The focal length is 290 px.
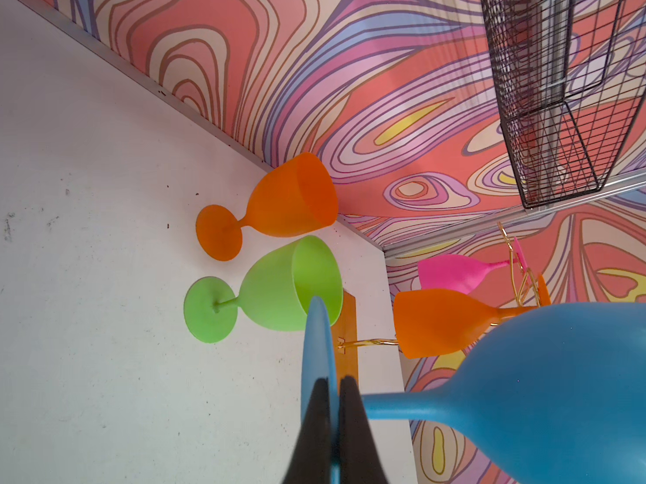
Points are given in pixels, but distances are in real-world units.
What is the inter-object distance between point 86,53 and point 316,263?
335mm

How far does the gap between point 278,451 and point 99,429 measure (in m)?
0.23

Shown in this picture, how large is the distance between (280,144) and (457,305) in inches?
15.22

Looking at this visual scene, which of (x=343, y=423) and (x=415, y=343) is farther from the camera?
(x=415, y=343)

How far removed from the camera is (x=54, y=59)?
294 mm

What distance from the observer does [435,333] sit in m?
0.36

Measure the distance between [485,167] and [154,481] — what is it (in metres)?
0.74

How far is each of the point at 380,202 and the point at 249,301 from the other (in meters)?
0.52

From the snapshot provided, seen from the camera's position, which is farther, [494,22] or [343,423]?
[494,22]

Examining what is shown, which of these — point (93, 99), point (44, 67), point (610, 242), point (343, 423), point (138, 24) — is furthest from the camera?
point (610, 242)

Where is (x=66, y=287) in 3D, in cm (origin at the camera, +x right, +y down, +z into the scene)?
(-22.2, 3.7, 25.9)

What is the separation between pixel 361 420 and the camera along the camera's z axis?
0.249 feet

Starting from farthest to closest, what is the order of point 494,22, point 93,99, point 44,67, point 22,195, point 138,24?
point 494,22 > point 138,24 > point 93,99 > point 44,67 > point 22,195

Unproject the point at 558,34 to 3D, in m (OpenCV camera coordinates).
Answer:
(0.290, -0.239, 0.345)

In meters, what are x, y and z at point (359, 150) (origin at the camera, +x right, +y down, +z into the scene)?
(0.072, -0.169, 0.569)

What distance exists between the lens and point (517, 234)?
0.79m

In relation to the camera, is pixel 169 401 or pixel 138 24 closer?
pixel 169 401

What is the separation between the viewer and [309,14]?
1.155ft

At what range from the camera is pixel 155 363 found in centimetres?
30.2

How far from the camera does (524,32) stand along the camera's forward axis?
37.2 cm

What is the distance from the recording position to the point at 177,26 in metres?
0.35

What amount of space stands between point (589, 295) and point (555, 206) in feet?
0.71

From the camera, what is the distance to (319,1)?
0.34 m
